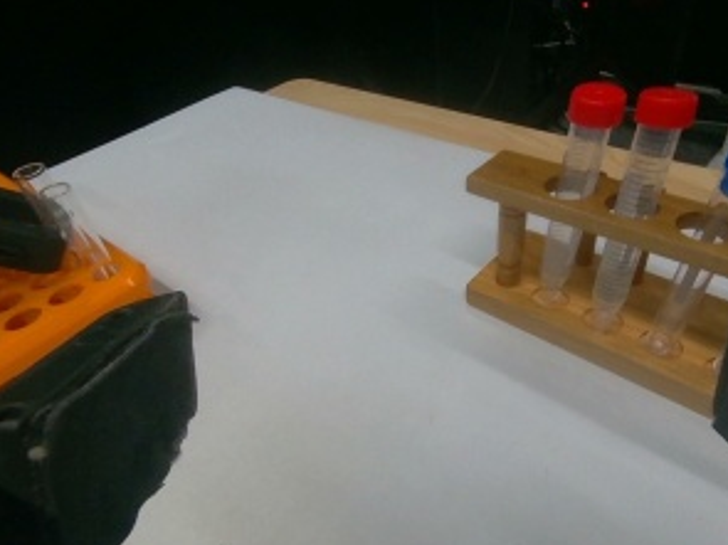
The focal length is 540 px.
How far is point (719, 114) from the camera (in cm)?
182.8
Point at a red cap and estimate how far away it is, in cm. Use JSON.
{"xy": [593, 109], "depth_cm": 20.8}
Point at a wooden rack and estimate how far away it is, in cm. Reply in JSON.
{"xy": [514, 178], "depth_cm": 25.6}
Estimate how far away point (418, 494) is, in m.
0.228
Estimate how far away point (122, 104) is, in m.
1.128
